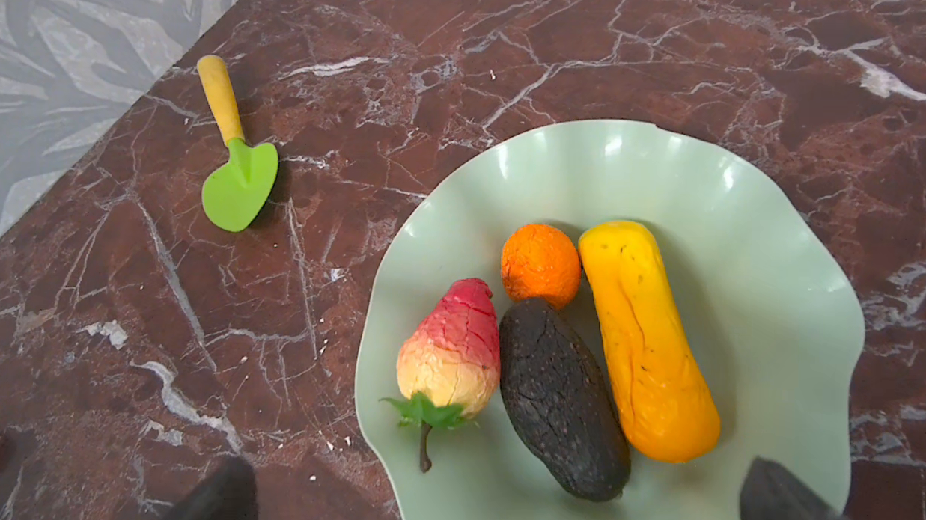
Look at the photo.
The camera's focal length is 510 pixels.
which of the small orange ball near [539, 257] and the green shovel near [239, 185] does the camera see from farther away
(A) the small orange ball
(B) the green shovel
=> B
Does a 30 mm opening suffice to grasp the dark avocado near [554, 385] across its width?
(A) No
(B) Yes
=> A
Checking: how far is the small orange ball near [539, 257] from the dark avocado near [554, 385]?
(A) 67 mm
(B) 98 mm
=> A
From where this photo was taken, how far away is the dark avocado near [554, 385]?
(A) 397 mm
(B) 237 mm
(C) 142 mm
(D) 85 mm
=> B
